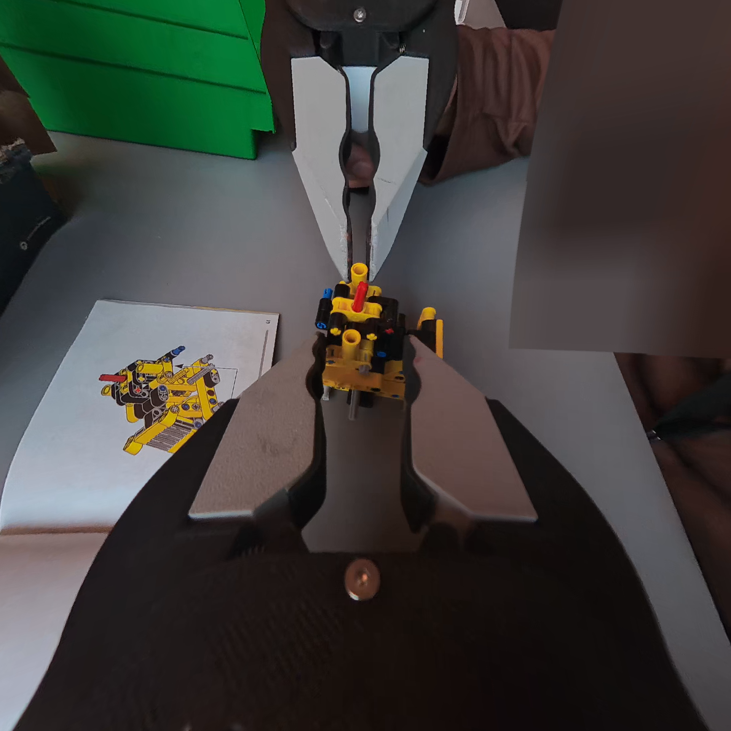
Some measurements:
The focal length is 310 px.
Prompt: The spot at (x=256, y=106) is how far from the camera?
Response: about 21.0 centimeters

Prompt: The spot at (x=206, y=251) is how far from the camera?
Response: about 20.5 centimeters

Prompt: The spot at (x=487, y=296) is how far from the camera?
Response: about 22.9 centimeters

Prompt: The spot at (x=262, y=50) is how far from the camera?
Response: about 14.0 centimeters

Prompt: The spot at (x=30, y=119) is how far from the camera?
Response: about 18.7 centimeters

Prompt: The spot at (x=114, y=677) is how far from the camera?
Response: about 4.0 centimeters

